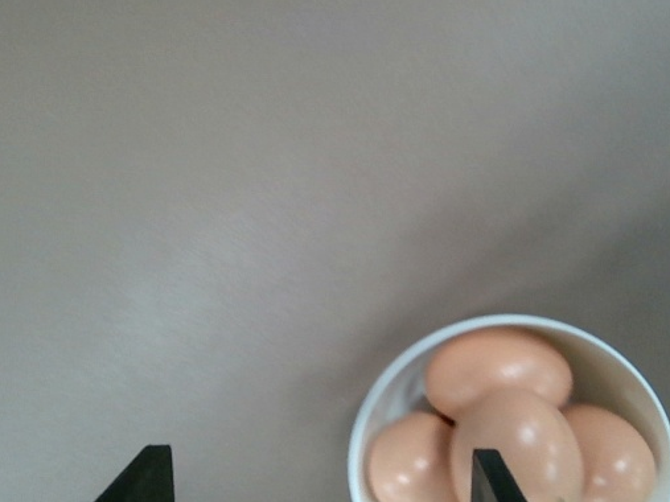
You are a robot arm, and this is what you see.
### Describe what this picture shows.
A white bowl holding several brown eggs sits on a plain grey surface, with two dark gripper fingertips visible at the bottom edge.

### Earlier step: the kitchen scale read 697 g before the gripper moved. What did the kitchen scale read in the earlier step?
697 g

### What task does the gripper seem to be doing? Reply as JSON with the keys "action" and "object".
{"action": "pick up or place", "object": "egg"}

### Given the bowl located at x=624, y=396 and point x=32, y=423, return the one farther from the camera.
Point x=32, y=423, by depth.

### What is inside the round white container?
Brown eggs

